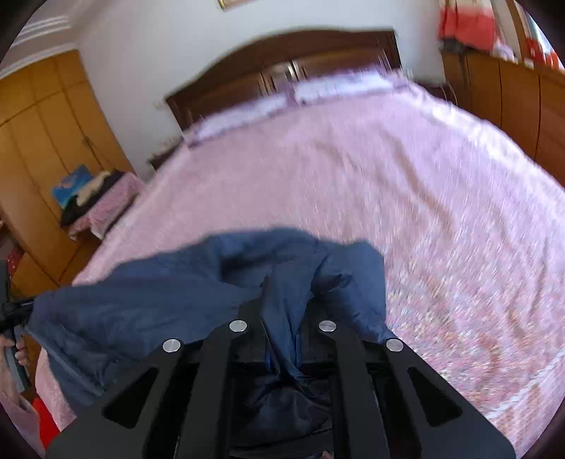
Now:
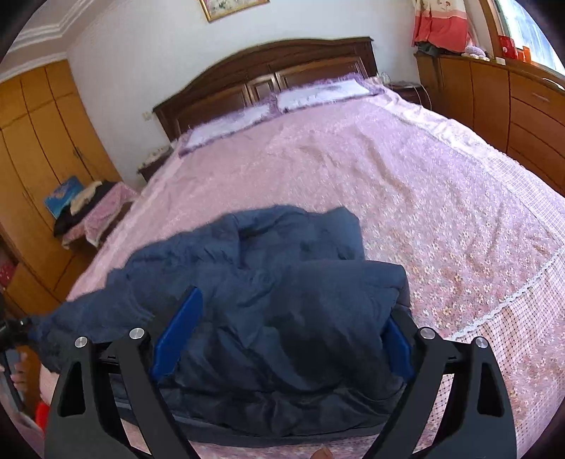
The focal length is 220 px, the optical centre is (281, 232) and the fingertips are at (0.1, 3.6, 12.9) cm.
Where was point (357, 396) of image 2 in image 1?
out of view
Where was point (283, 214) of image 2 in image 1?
[285, 240]
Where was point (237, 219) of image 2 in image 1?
[223, 244]
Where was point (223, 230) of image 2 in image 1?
[201, 258]
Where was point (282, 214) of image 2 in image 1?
[283, 240]
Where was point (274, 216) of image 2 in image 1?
[272, 243]
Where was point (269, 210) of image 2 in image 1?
[266, 233]
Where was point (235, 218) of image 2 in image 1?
[219, 243]
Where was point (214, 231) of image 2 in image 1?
[192, 258]
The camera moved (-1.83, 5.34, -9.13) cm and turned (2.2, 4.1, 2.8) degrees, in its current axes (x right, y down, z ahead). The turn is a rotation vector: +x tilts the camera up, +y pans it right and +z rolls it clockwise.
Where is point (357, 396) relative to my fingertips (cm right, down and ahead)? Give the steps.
In image 1: out of view, so can't triangulate
Depth: about 12.0 cm
Right of the camera: about 5.5 cm
Down from the camera: about 12.0 cm
Offset = (right, down, depth) - fingertips = (5.5, 12.0, 12.0) - (0.1, 3.6, 12.9) = (5.4, 8.4, -0.9) cm
Between the fingers? no
